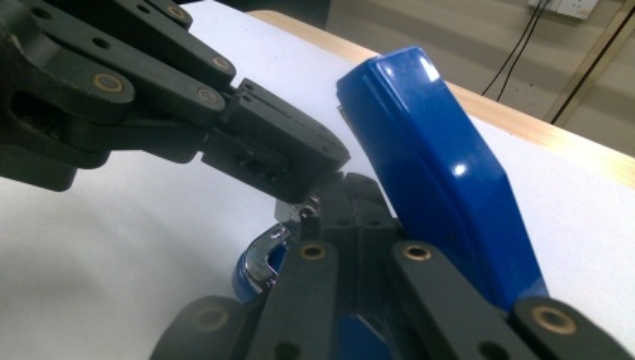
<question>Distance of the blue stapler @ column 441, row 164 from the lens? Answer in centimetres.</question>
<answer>6.4</answer>
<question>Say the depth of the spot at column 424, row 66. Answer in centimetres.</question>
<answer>7.3</answer>
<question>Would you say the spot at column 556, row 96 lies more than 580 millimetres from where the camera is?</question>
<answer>Yes.</answer>
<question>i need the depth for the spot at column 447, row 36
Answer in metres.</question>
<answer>1.243</answer>
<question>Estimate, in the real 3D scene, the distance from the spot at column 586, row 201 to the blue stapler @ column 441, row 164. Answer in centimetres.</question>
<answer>20.4</answer>
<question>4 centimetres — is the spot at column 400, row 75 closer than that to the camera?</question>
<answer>No.</answer>
